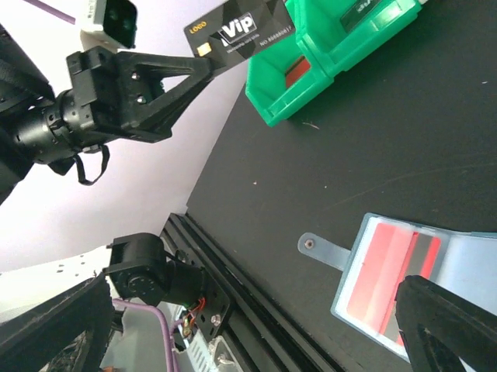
**If a gripper meant to grasp the leftmost of the red card near (384, 275) or the black card near (241, 31) in the image slipped onto the other one, which did it end up grasping?**
the red card

**If the arm carries something sideways from the red card near (384, 275) to the black card near (241, 31), which direction does it move across the picture, left or right?**
left

